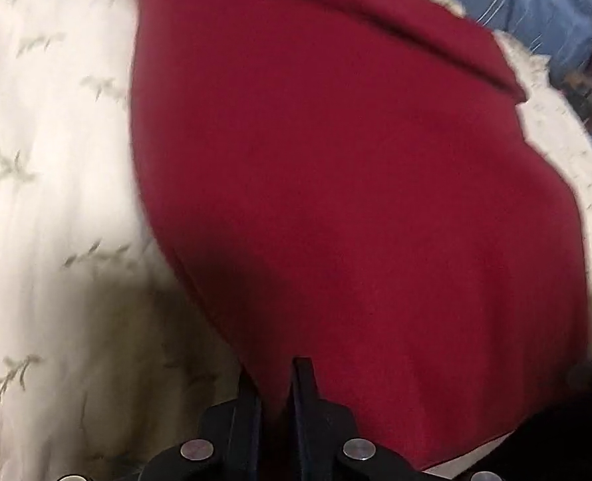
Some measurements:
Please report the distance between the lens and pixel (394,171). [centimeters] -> Maybe 22.7 cm.
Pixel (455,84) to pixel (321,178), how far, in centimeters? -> I'd say 18.4 cm.
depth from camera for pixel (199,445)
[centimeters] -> It's roughly 7.7 cm from the lens.
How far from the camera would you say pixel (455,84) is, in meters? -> Roughly 0.299 m.
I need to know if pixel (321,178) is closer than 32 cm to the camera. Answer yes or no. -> yes
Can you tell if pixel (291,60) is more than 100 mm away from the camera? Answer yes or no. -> yes
